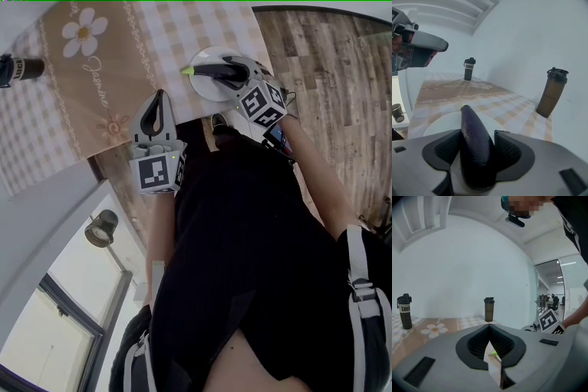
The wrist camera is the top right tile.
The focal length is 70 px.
1. How far are the eggplant at 475,149 and the plate at 439,123 from each other in inches?
3.5
2. Compare the depth of the plate at 439,123 and the eggplant at 475,149; which is closer to the camera?
eggplant
3. From the camera's point of view, is point 437,48 or point 519,82 farther away?
point 519,82
4. Please give distance of point 532,48 from point 519,103. Give it in inches.
16.6
5. Depth check: is point 459,104 in front of point 481,93 from the camera's point of view?
Yes.
